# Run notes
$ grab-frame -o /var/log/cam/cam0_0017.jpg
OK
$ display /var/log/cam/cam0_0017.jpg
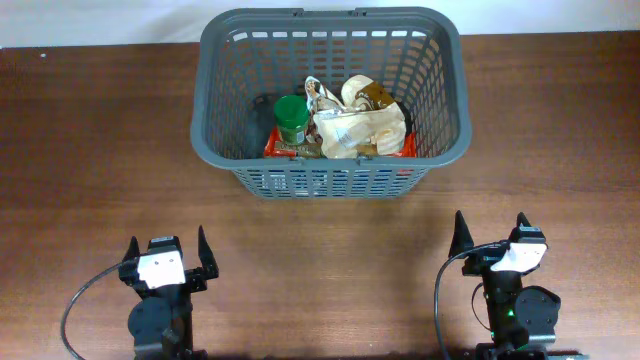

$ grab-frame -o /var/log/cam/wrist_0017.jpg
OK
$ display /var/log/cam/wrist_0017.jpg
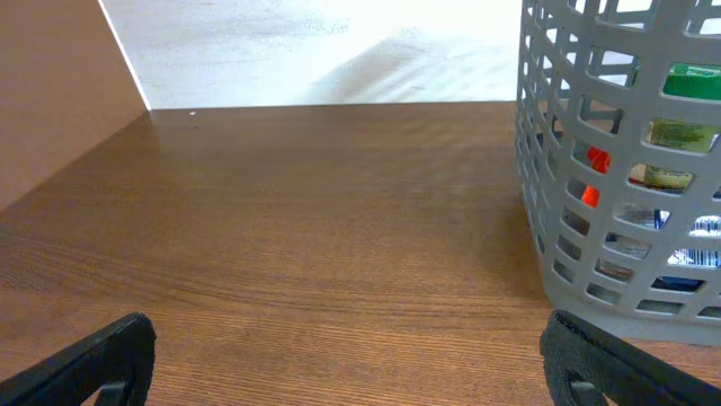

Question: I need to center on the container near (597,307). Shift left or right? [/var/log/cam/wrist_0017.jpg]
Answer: Right.

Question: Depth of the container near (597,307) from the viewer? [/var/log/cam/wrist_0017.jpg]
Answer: 0.246 metres.

